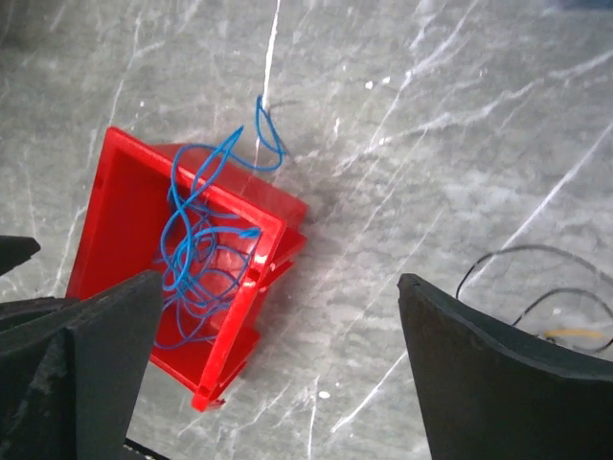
[request] How far from the surface at (372, 417) is the surface at (354, 430) in centimetres? Answer in a sentence.
[reply] The distance is about 2.0 centimeters.
[request] Please estimate how far the surface at (395, 71) lies from the surface at (307, 390). Measure in centimetres. Tell me briefly.
[reply] Around 23.9 centimeters, point to point.
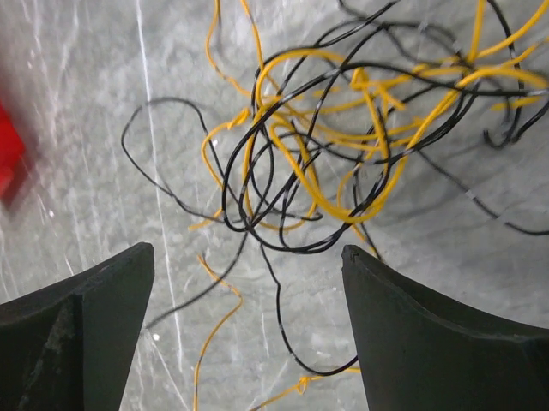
[request] How far from the surface at (256, 110) is the surface at (177, 216) in centimetres? Answer in a sentence.
[reply] The distance is about 9.1 centimeters.
[request] Please estimate how far the surface at (298, 25) lies from the surface at (449, 333). Measure in centimetres. Tell me briefly.
[reply] Around 13.9 centimeters, point to point.
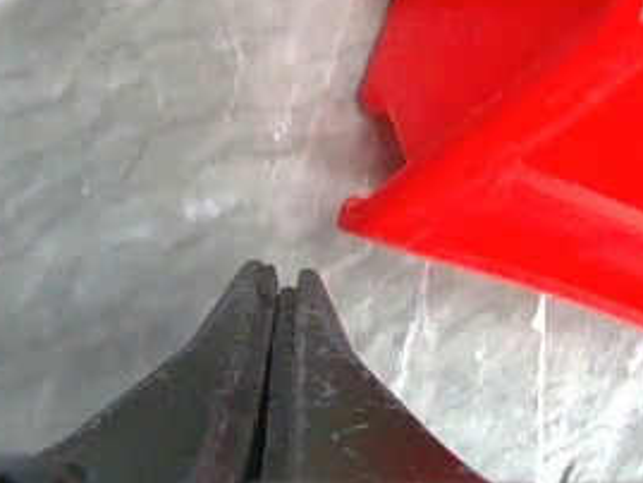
[request] How far from the surface at (338, 280) is the surface at (366, 276) in centimetres? Answer in a sentence.
[reply] The distance is about 0.7 centimeters.
[request] Please estimate how far the surface at (598, 209) lies from the surface at (510, 374). Measure in centimetres. Tell me briefly.
[reply] Around 7.1 centimeters, point to point.
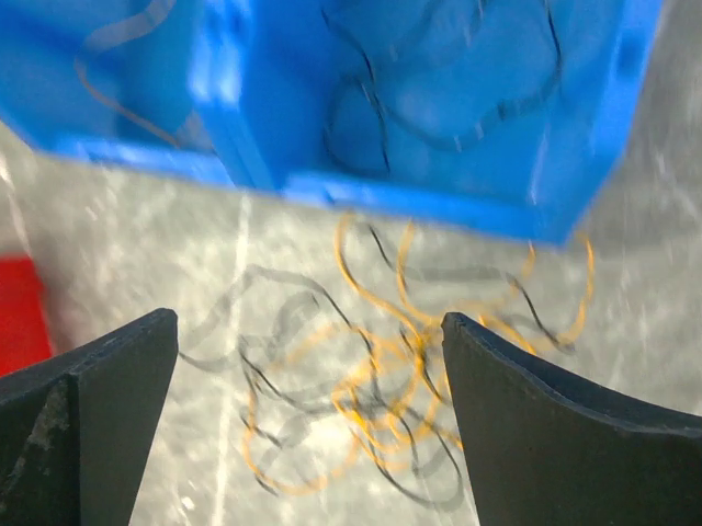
[request] How far from the surface at (471, 244) is the surface at (97, 246) in centimetres? Answer in a sentence.
[reply] The distance is about 26.6 centimeters.
[request] Please estimate how far the surface at (383, 456) lies from the surface at (613, 153). Measure in centimetres. Tell me briefly.
[reply] Around 22.8 centimeters, point to point.
